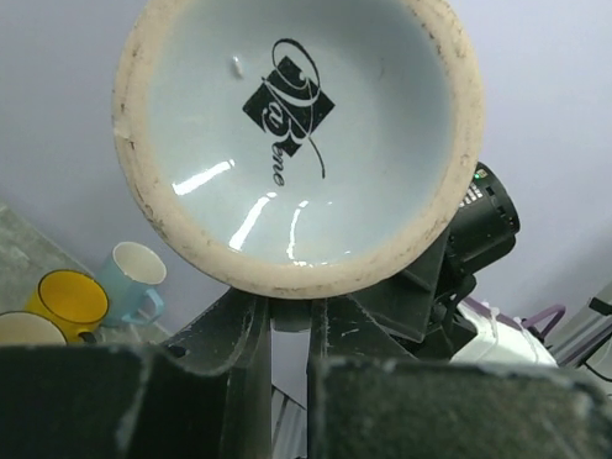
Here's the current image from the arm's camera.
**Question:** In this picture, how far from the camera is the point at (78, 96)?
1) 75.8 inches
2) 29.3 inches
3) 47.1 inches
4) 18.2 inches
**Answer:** 2

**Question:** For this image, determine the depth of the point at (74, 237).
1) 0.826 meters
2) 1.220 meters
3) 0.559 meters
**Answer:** 1

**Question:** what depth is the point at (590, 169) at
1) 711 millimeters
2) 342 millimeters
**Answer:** 1

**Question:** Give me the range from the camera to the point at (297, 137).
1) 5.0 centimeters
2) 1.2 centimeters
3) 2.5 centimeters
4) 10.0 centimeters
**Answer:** 4

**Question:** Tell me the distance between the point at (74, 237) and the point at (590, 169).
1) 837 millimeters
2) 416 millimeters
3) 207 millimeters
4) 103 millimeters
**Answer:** 1

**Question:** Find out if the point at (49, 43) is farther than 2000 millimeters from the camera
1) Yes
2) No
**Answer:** 2

